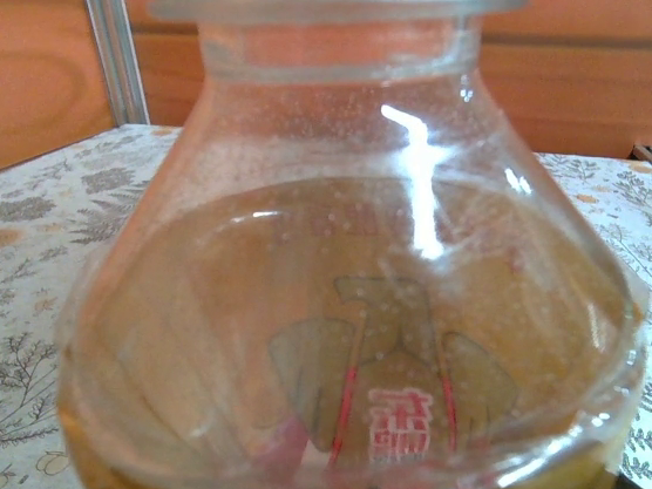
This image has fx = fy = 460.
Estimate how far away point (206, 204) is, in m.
0.313
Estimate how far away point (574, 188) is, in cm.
47.5
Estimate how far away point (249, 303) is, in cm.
23.5
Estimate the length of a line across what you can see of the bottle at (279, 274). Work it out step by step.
Physical span ≈ 36.7 cm
Edge pixels: (85, 274), (626, 274)
Span in the image = 626 - 85 = 541 px
